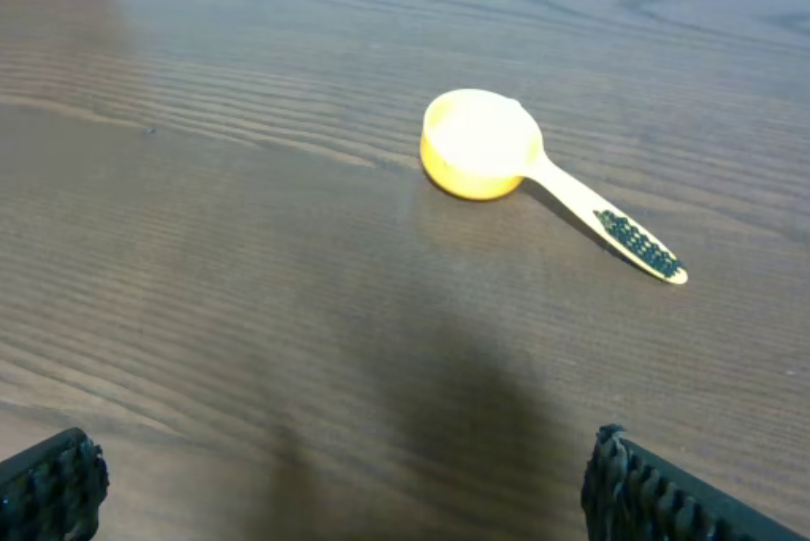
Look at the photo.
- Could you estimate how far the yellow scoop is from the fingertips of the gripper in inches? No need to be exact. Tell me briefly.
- I'd put it at 9 inches.
